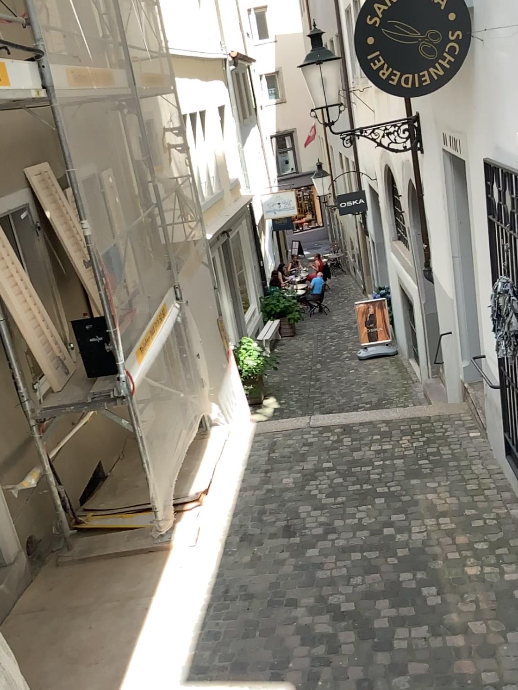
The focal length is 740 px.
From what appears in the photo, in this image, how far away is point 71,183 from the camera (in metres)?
4.74

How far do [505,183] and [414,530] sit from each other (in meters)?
2.31

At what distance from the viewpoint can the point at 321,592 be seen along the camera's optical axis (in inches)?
172

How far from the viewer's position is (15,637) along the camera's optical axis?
14.4 feet

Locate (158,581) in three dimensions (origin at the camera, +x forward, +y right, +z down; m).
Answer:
(4.80, -0.66, 1.54)

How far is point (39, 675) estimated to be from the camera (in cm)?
398

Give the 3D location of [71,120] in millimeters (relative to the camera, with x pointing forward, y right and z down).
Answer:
(4780, -1196, -1429)

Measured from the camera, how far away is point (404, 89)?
12.8 feet

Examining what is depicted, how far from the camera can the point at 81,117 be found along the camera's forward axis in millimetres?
4902

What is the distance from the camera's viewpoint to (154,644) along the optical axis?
407 cm

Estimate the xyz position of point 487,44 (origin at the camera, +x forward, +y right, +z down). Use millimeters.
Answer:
(3912, 1210, -1591)

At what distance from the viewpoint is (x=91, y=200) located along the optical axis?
16.0 ft

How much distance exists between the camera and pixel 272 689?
354cm

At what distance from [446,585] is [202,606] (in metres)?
1.44
